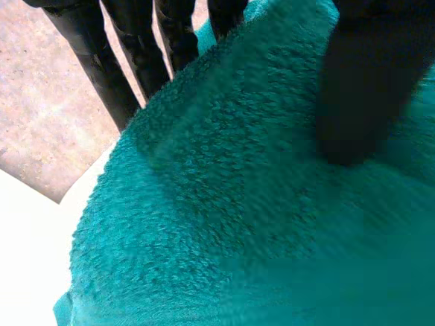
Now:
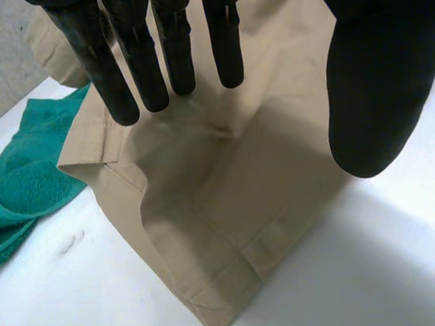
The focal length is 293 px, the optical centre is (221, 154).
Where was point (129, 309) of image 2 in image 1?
out of view
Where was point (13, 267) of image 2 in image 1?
out of view
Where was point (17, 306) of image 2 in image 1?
out of view
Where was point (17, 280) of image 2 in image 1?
out of view
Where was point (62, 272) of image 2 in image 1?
out of view
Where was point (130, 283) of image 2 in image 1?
out of view
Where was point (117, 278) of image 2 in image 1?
out of view
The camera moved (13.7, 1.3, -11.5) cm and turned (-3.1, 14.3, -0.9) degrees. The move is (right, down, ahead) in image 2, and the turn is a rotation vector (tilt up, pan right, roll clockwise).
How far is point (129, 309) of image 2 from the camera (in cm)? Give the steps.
Same point in image 1: out of view, so can't triangulate
Estimated depth ≈ 17.1 cm
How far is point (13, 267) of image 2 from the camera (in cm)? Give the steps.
Same point in image 1: out of view, so can't triangulate
Estimated depth ≈ 24.4 cm
